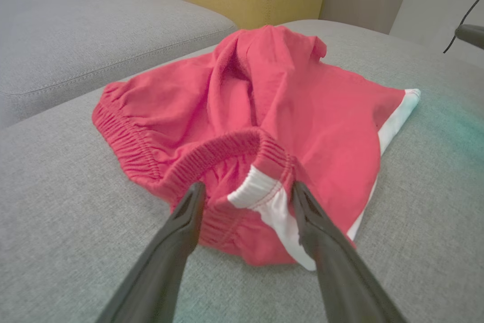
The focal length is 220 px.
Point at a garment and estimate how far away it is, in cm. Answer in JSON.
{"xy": [194, 121], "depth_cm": 16.8}
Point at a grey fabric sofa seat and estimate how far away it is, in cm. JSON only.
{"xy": [60, 221], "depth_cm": 13.4}
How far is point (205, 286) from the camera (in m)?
0.115
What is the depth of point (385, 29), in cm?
78.5
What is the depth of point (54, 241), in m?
0.125
